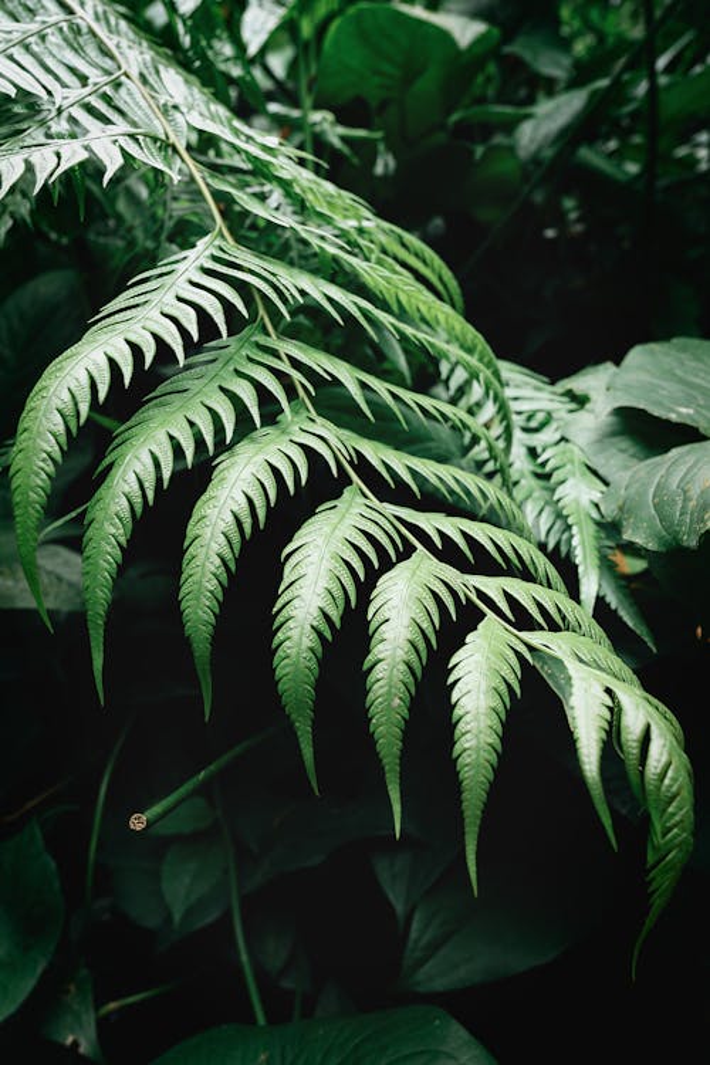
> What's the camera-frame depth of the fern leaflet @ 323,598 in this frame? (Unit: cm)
roughly 41.8 centimetres
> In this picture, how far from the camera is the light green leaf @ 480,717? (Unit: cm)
roughly 40.2 centimetres
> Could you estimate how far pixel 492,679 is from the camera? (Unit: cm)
roughly 41.2 centimetres
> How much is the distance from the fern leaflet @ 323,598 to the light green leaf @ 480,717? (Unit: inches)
roughly 3.5 inches
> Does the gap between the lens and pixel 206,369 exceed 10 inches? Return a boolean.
true
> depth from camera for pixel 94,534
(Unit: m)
roughly 0.415 metres
